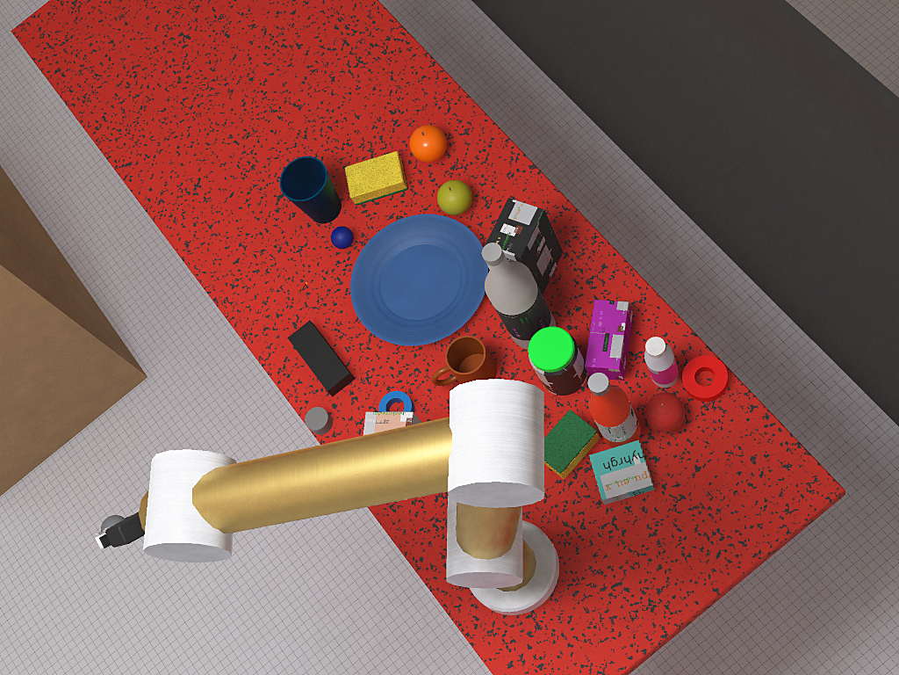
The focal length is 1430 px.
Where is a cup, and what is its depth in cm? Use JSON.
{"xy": [307, 185], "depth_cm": 252.4}
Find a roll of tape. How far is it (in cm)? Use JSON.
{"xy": [707, 390], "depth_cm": 222.7}
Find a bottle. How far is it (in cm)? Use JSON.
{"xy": [612, 411], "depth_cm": 210.6}
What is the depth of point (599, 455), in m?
2.224
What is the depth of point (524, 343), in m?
2.325
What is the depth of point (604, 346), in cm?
225.9
